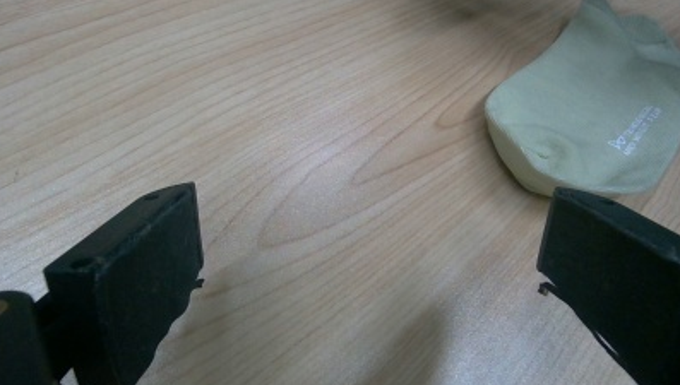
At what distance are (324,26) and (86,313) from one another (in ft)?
0.53

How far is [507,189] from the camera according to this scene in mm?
146

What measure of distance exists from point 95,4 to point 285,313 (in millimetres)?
155

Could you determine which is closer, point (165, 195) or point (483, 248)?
point (165, 195)

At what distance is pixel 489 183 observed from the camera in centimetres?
14.5

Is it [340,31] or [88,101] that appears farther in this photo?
[340,31]

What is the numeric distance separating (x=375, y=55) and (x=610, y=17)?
146 mm

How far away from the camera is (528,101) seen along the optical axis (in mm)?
171

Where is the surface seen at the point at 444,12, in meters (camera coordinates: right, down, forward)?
(0.058, -0.100, 0.206)

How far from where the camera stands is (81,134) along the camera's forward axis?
123 millimetres

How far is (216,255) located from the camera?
0.11 meters

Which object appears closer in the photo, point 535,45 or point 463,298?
point 463,298

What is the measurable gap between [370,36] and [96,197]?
0.14 m

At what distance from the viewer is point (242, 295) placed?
0.347ft

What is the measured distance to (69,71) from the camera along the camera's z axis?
13.5 cm

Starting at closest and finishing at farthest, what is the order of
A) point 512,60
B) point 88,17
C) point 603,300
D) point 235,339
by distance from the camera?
point 603,300
point 235,339
point 88,17
point 512,60

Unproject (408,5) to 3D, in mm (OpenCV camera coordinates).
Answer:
(38, -103, 203)

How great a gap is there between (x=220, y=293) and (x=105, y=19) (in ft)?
0.42

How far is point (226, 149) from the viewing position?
0.13 m

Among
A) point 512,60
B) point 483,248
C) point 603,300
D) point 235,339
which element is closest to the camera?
point 603,300

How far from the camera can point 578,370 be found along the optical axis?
0.370ft

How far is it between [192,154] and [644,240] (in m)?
0.12

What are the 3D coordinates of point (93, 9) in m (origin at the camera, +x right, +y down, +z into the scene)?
(-0.105, -0.078, 0.155)
